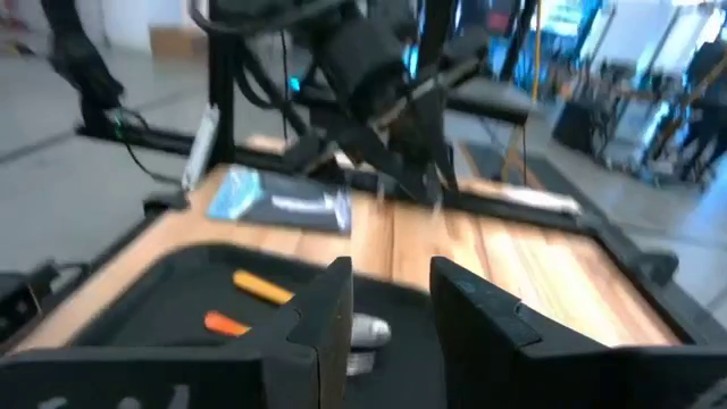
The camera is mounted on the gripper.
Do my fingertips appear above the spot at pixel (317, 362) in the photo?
yes
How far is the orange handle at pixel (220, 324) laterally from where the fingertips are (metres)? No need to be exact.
left 0.15 m
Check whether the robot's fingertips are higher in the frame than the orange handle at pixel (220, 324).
yes
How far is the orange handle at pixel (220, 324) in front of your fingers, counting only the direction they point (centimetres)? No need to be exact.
approximately 21 cm
